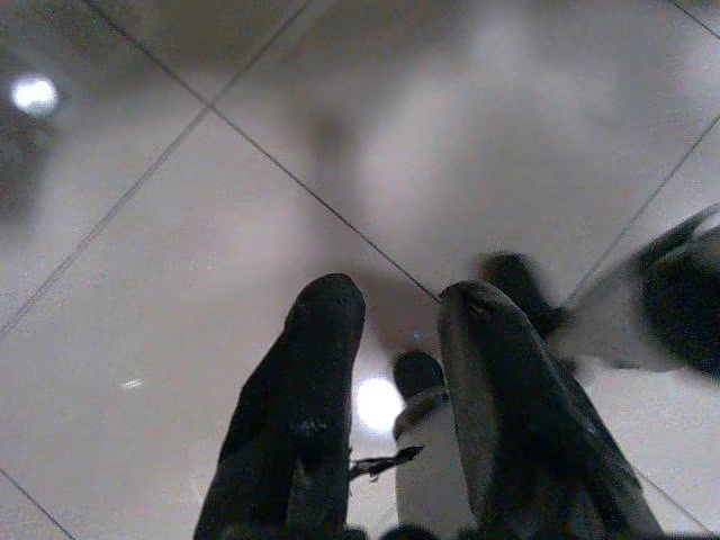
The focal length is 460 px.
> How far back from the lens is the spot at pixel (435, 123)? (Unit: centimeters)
It's roughly 62.4 cm from the lens.
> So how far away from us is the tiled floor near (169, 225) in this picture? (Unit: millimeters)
The camera is 626 mm from the tiled floor near (169, 225).
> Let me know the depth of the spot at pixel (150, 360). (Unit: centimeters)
Around 61.2 cm.
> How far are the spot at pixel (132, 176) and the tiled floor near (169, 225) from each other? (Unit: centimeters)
Just about 9.3 cm.
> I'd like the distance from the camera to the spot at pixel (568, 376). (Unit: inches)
I'd say 2.7 in.
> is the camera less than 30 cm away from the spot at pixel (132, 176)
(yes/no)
no
